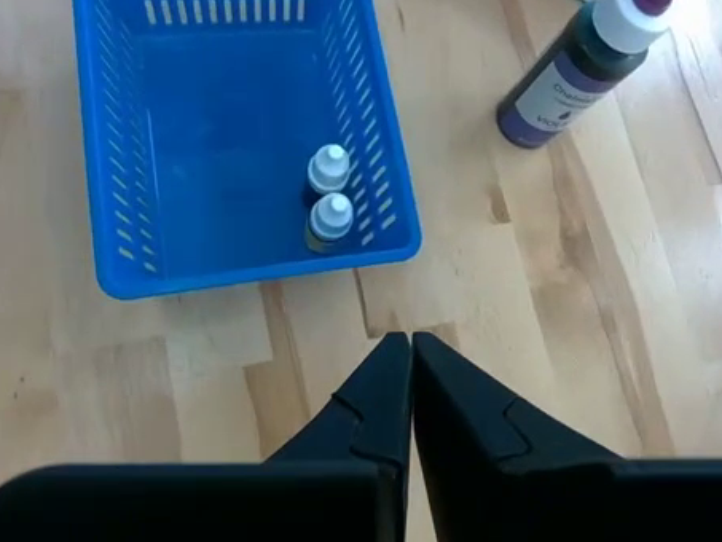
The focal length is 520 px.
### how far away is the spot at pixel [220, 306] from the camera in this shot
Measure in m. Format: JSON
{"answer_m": 0.231}

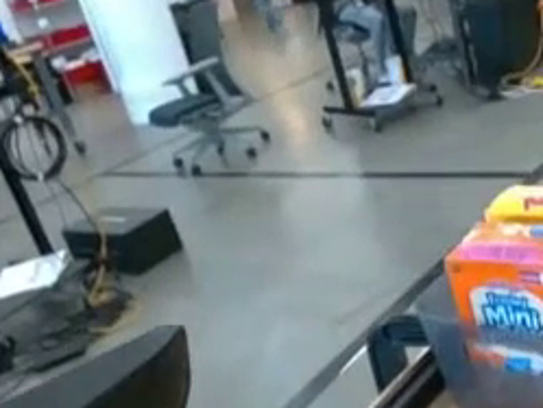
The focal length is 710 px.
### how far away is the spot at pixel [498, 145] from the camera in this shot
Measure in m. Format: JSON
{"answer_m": 3.501}

